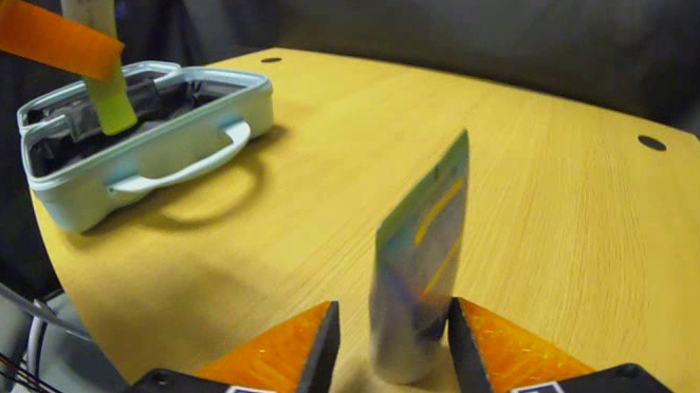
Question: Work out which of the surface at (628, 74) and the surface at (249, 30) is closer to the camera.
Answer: The surface at (628, 74).

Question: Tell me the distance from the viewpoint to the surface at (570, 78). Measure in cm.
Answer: 54.4 cm.

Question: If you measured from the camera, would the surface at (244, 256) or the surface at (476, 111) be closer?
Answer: The surface at (244, 256).

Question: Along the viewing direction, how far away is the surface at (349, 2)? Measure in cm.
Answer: 68.4 cm.

